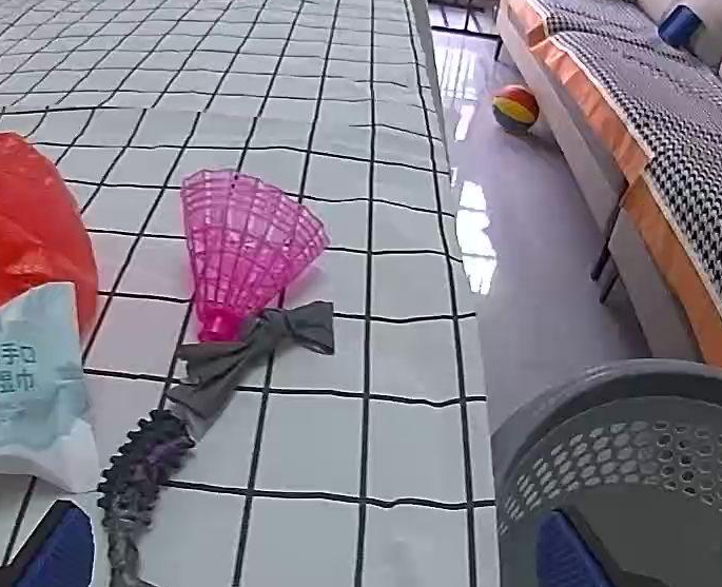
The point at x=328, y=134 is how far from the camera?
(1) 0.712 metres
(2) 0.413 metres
(2)
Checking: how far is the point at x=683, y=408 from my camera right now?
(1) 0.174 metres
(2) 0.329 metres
(2)
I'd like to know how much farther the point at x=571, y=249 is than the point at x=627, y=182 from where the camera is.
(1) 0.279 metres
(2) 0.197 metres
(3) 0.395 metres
(3)
